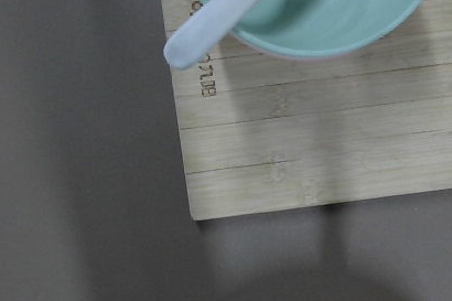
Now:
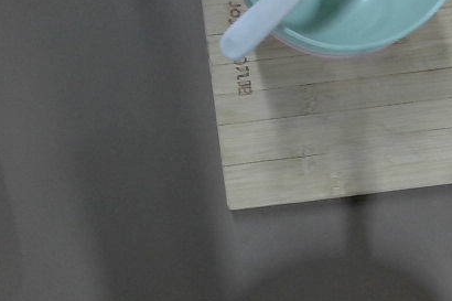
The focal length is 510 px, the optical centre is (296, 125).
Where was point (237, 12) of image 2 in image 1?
[198, 6]
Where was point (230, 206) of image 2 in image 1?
[194, 217]
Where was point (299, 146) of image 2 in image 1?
[269, 151]
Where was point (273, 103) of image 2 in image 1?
[241, 104]
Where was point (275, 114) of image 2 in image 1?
[241, 117]
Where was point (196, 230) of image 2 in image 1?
[160, 241]
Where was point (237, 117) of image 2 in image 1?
[201, 120]
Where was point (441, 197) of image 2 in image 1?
[423, 205]
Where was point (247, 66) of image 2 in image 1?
[211, 65]
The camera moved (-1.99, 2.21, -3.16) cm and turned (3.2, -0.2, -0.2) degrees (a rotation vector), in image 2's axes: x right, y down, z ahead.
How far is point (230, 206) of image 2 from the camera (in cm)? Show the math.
Same point in image 1: (194, 217)
Lens distortion: small
Corrected for the turn = (194, 217) rotated by (-3.2, 0.2, 0.2) degrees = (194, 246)
Disparity in y = 246 − 206 = 40 px
Pixels from centre = 246 − 125 = 121 px
Depth = (focal length × move down − pixels from centre × move ahead) / disparity = (510 × 2.21 − 121 × (-3.16)) / 40 = (1127.1 − (-382.36)) / 40 = 1509.46 / 40 = 37.7 cm
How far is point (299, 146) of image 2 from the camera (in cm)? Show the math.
Same point in image 1: (269, 151)
Lens distortion: small
Corrected for the turn = (269, 151) rotated by (-3.2, 0.2, 0.2) degrees = (271, 180)
Disparity in y = 180 − 146 = 34 px
Pixels from centre = 180 − 125 = 55 px
Depth = (focal length × move down − pixels from centre × move ahead) / disparity = (510 × 2.21 − 55 × (-3.16)) / 34 = (1127.1 − (-173.8)) / 34 = 1300.9 / 34 = 38.3 cm
